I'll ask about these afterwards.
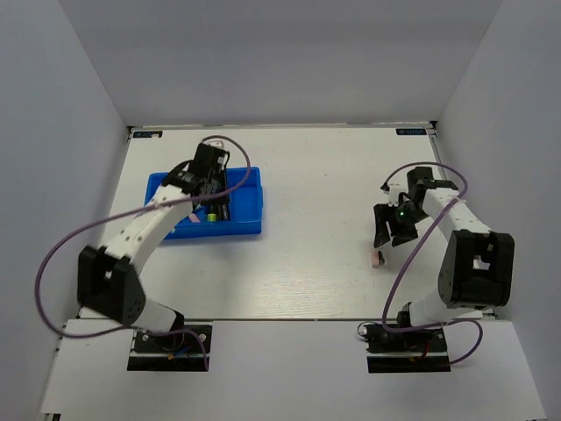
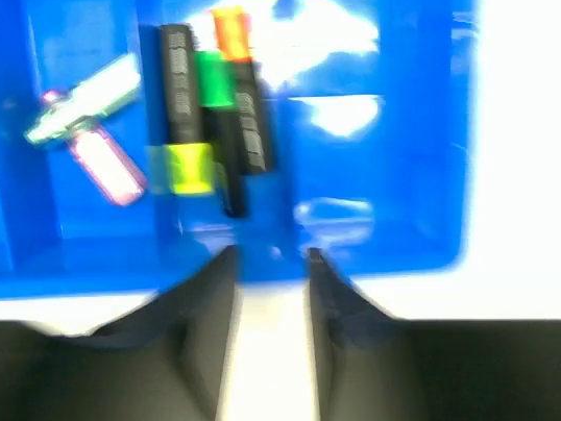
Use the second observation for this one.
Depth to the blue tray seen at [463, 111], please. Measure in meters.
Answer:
0.212
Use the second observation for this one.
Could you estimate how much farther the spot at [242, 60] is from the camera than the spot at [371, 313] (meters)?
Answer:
0.169
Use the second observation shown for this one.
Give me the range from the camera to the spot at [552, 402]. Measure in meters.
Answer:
0.030
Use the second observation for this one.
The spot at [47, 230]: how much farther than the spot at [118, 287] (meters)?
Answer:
0.053
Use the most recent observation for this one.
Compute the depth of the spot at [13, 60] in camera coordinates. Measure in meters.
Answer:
0.240
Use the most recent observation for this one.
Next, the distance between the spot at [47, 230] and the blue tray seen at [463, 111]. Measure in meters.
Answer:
0.262
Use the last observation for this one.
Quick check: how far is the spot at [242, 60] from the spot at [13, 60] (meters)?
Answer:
0.135
